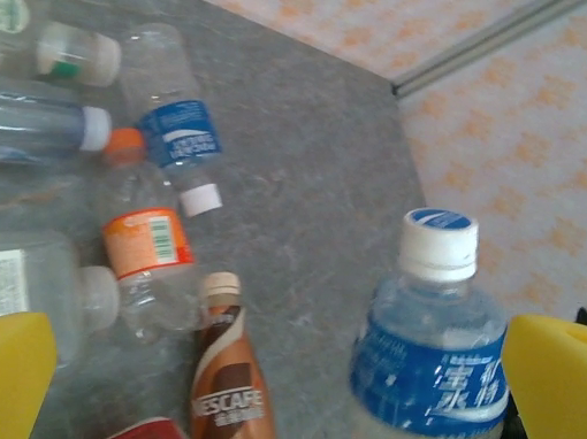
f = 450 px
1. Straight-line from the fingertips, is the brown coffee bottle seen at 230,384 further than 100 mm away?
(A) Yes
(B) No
(A) Yes
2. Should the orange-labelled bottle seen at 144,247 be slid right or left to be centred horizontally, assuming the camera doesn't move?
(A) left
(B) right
(B) right
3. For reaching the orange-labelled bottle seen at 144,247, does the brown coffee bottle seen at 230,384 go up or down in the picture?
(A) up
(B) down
(A) up
